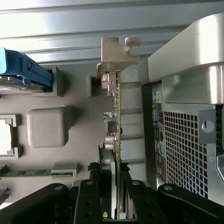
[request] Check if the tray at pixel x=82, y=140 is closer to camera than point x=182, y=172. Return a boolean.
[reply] false
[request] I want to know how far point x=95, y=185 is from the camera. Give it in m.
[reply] Estimated at 0.101 m.
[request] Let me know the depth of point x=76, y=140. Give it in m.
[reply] The depth is 0.275 m.
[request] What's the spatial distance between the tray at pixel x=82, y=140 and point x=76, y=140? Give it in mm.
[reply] About 9 mm.
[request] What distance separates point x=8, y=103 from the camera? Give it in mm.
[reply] Roughly 261 mm.
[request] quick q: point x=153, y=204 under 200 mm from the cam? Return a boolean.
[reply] true
